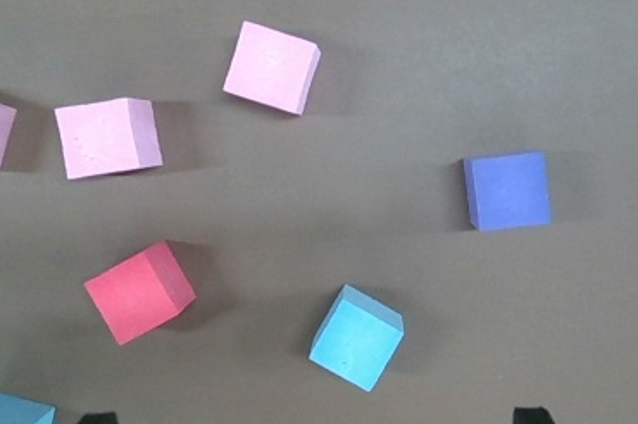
Input: Turn this photo 90° to the right: does the blue block seen at <359, 338> end up below or above the pink cube seen at <143, 292>?
Output: below
Input: If a tool sweeps the blue block seen at <359, 338> rightward in the camera image, does the blue block seen at <359, 338> get closer to the pink cube seen at <143, 292>?
Output: no
